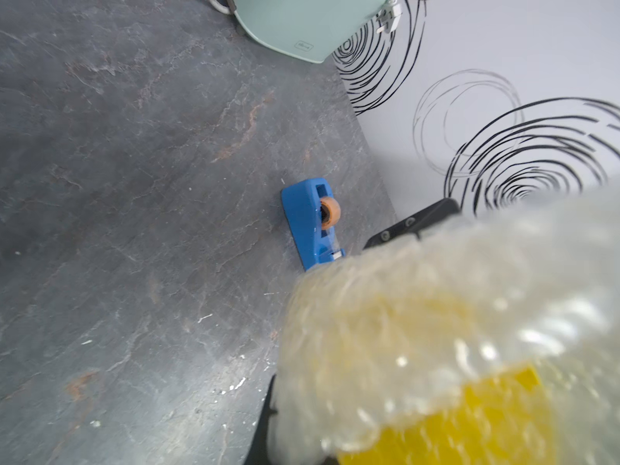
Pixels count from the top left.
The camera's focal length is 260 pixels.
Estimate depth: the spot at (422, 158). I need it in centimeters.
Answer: Approximately 64.4 centimeters.
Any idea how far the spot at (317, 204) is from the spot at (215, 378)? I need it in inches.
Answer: Approximately 8.6 inches.
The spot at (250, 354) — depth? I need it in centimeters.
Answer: Approximately 27.3 centimeters.
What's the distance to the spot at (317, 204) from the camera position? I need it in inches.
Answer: Approximately 13.6 inches.
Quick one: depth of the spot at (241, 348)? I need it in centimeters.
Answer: Approximately 26.6 centimeters.
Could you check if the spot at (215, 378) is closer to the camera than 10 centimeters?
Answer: No.
